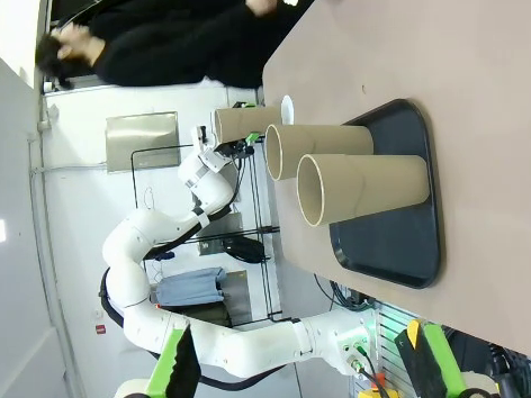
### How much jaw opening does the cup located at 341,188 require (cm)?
about 7.1 centimeters

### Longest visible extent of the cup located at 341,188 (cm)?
about 17.0 centimeters

